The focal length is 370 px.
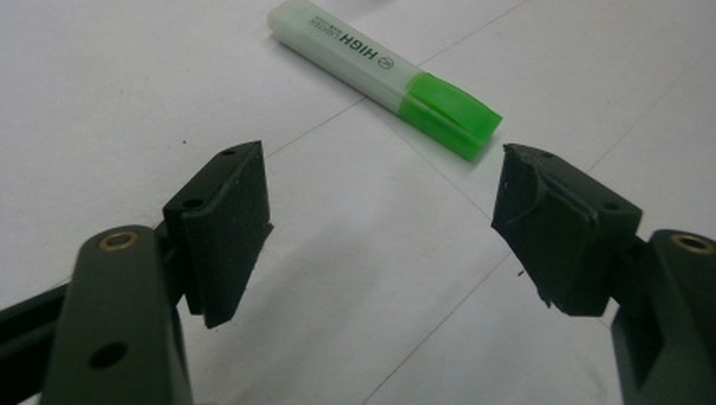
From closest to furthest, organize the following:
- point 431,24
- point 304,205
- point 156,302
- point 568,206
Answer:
point 156,302 < point 568,206 < point 304,205 < point 431,24

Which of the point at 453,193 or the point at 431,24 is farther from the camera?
the point at 431,24

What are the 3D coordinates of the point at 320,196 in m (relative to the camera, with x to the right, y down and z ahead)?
(-0.015, -0.002, 0.144)

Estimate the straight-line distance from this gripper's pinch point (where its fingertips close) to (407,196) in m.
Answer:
0.043

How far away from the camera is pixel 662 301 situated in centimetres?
6.2

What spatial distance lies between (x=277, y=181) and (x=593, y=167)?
13.8cm

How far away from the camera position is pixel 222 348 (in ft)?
0.378

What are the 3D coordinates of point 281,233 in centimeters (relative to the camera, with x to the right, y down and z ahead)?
(-2.8, 1.1, 13.5)

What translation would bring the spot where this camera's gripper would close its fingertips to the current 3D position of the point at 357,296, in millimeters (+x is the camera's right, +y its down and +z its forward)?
(-5, 37, 19)

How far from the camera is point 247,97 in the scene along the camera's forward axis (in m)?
0.165

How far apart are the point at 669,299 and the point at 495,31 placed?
0.182m

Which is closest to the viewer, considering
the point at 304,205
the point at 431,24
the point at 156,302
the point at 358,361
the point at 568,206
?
the point at 156,302

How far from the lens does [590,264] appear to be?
7.7cm

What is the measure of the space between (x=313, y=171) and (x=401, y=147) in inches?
1.56

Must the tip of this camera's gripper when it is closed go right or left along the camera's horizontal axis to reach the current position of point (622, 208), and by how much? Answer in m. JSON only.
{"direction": "right", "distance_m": 0.049}

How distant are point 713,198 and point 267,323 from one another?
19.5 centimetres

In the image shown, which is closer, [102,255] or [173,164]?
[102,255]

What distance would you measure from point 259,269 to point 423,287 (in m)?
0.058

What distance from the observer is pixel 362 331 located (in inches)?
4.78

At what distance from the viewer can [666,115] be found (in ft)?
0.599

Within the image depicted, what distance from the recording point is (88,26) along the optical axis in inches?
6.99

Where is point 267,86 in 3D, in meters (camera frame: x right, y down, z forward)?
(-0.042, -0.054, 0.169)

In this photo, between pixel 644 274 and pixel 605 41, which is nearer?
pixel 644 274

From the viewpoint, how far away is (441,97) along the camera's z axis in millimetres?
155

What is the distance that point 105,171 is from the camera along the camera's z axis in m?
0.141

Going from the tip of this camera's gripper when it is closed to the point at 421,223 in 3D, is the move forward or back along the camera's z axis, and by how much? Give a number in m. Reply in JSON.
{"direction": "forward", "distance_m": 0.035}
